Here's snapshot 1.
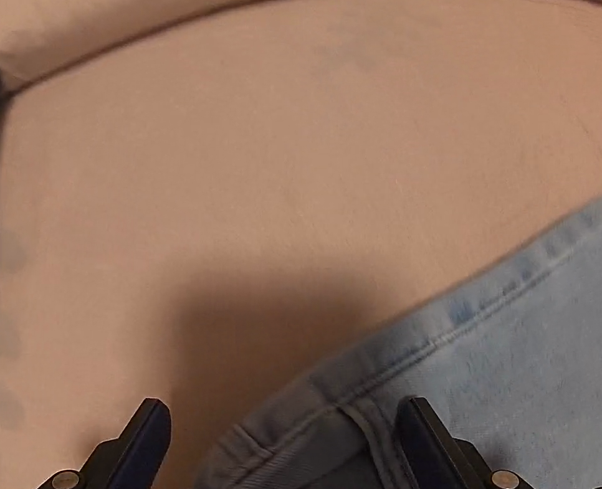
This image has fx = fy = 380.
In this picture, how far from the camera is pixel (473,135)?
Somewhere near 16.3 cm.
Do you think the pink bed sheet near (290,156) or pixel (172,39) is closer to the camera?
Looks like the pink bed sheet near (290,156).
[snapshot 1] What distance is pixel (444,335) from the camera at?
Approximately 12.3 cm.
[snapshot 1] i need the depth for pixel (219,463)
Looks like 10.1 cm.
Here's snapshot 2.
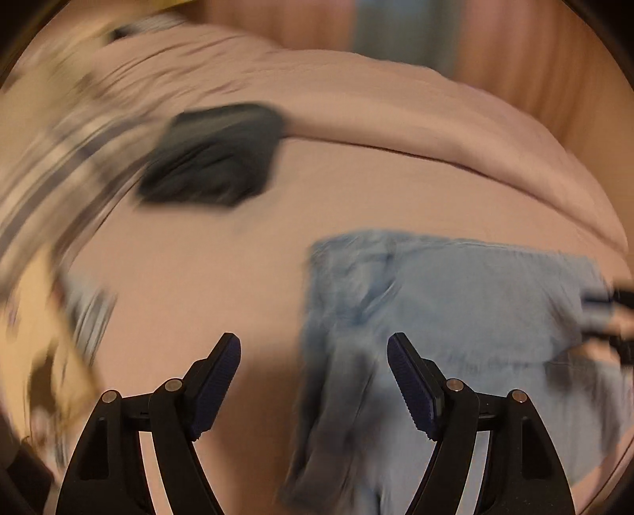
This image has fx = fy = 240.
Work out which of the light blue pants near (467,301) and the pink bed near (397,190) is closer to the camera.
The light blue pants is nearer.
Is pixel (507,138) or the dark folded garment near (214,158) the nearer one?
The dark folded garment near (214,158) is closer to the camera.
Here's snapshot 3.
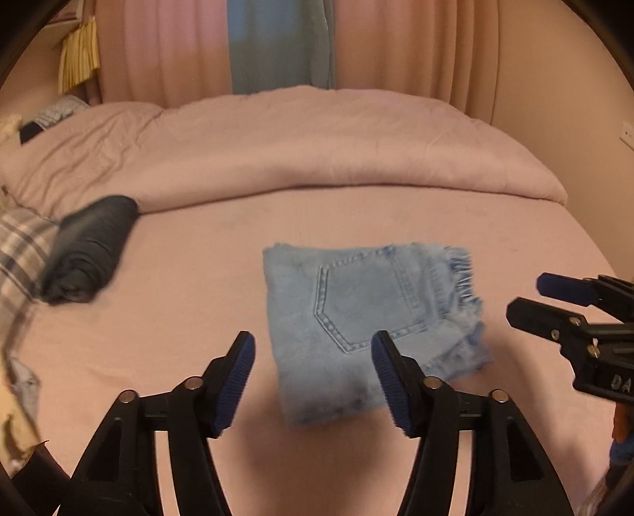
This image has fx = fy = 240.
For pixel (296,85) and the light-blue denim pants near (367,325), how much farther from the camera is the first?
It's 61.7 cm farther away.
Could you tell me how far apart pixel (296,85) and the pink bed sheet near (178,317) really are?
~105.0 cm
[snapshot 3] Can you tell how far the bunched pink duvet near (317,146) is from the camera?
About 40.8 cm.
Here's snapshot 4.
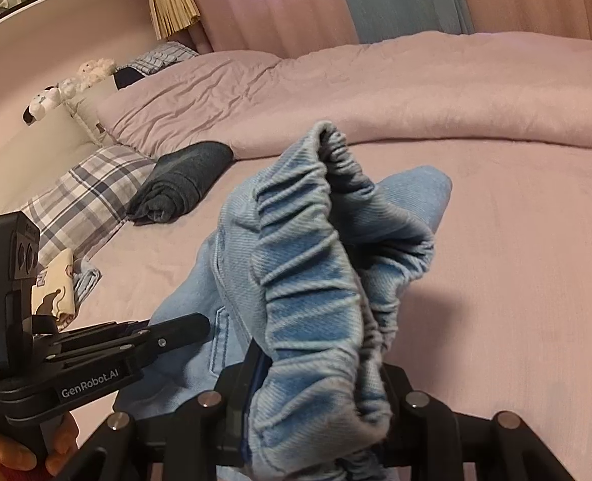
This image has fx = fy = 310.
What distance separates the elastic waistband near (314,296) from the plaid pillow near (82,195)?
They're about 80.2 cm apart.
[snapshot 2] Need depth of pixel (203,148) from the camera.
Maybe 27.2 cm.
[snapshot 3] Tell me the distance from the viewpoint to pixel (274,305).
Close to 25.4 cm.
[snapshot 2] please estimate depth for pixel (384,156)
Estimated at 40.0 cm.
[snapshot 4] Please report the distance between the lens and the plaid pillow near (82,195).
About 65.0 cm from the camera.
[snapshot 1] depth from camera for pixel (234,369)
Pixel (234,369) sits about 12.4 cm away.
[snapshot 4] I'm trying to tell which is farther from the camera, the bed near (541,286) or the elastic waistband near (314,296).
Farther: the bed
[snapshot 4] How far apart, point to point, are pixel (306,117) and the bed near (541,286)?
Looks like 47.9 cm.
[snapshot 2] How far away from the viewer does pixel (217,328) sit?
Its depth is about 20.7 cm.
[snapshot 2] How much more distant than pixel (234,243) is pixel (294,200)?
It's 4.7 cm farther away.
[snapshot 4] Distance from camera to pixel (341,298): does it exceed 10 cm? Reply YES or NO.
NO
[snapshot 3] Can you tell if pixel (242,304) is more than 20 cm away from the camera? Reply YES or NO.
YES
